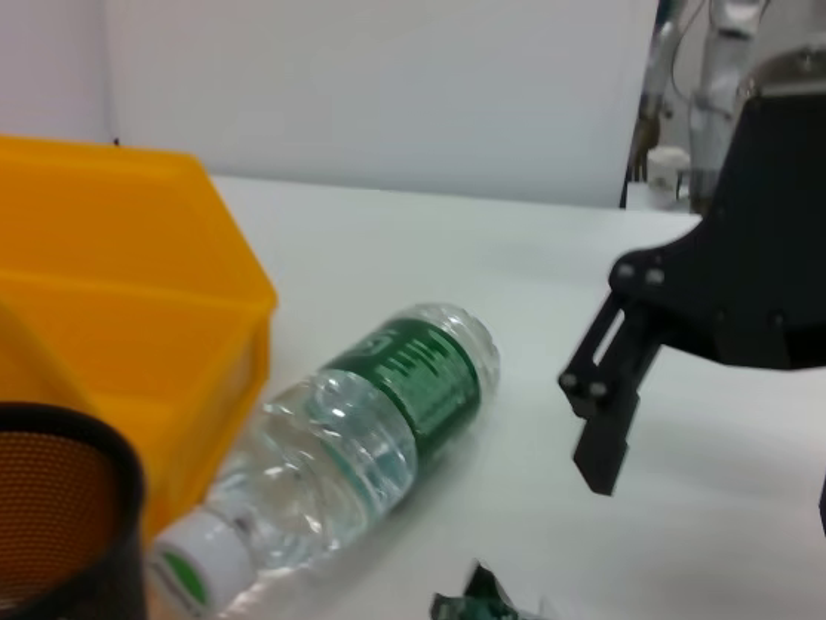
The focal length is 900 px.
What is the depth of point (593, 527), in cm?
35.8
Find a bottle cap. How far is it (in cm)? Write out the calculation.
Location: (199, 567)
Edges: (163, 598), (236, 532)
Size in pixels = √((236 - 163)² + (598 - 532)²) = 98 px
Real size ≈ 3.1 cm
Depth = focal length × real size / size in pixels = 900 × 3.1 / 98 = 28.5 cm
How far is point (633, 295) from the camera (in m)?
0.289
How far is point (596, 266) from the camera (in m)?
0.579
